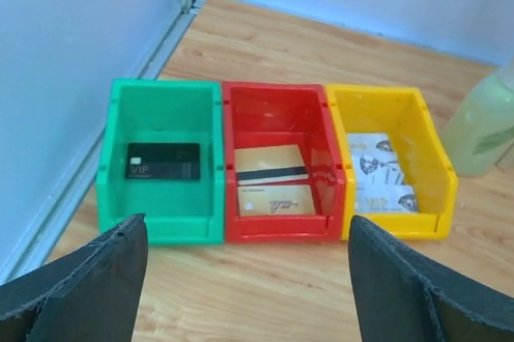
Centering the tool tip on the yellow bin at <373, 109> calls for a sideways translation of 15cm right.
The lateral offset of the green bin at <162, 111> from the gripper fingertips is 10cm left.
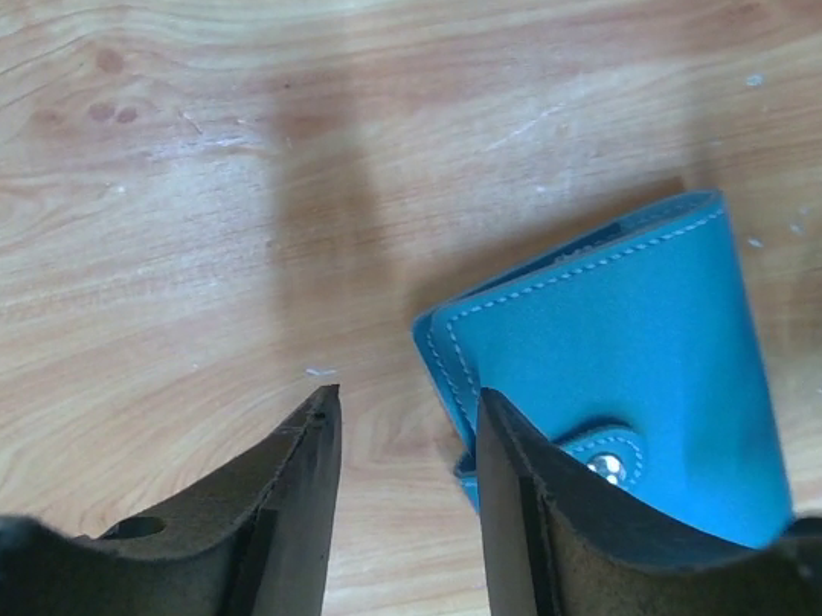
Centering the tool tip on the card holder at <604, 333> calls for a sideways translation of 5cm right.
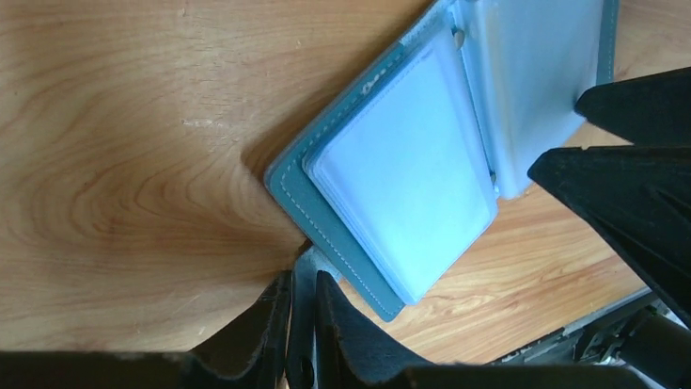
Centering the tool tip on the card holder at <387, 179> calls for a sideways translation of 3cm right.
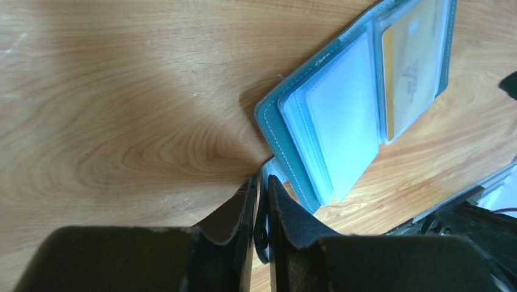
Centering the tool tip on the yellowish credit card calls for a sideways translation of 9cm right.
